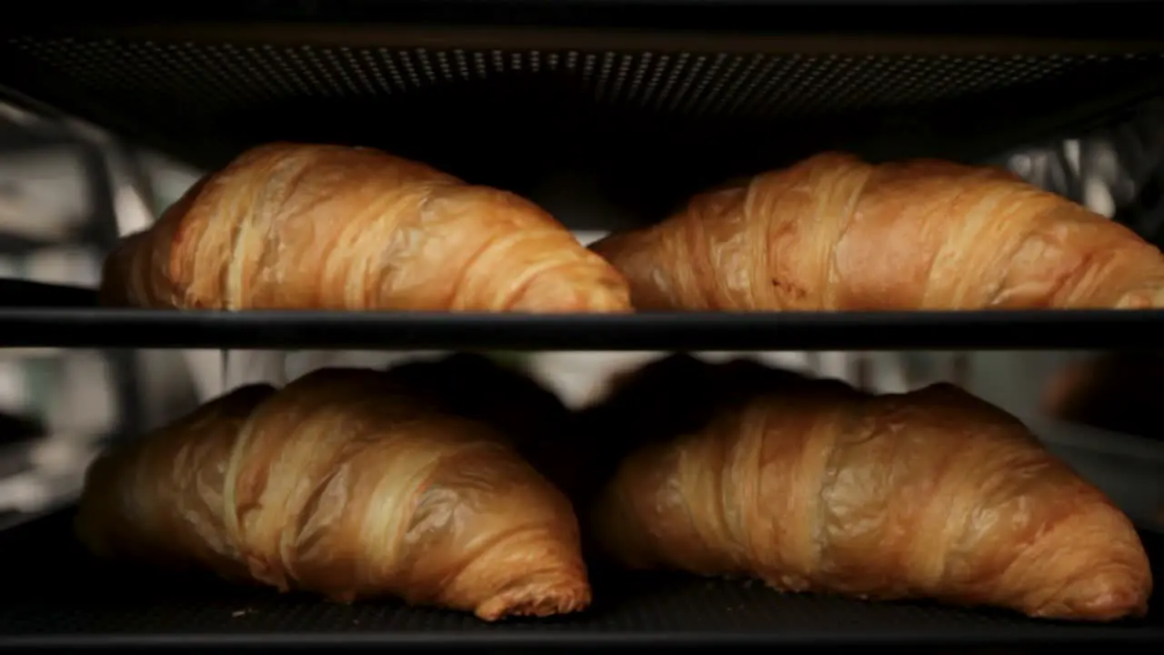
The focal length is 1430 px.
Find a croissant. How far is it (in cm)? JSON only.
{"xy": [864, 497], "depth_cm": 36.3}
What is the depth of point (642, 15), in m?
0.32
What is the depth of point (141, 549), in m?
0.38
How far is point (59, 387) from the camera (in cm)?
46.7
